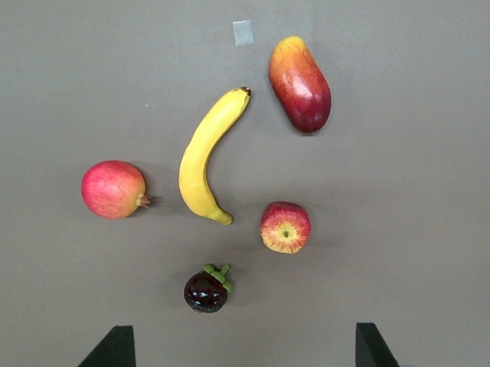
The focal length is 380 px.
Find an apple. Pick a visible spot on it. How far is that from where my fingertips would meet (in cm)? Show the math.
Where the fingertips would meet: pixel (247, 332), depth ≈ 16.4 cm
Apple: pixel (285, 226), depth ≈ 48.8 cm
Ahead = object depth − fingertip depth = 48.8 − 16.4 = 32.4 cm
Right of the fingertips ≈ 2.8 cm
Down from the fingertips ≈ -1.7 cm
Straight-line distance = √(ahead² + right² + down²) = √(32.4² + 2.8² + (-1.7)²) = 32.6 cm
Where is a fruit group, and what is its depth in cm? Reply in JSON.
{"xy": [206, 292], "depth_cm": 51.9}
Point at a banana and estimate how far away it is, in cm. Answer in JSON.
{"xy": [206, 157], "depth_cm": 50.3}
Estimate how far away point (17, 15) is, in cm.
48.4
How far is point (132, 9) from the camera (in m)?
0.485
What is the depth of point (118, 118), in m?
0.514
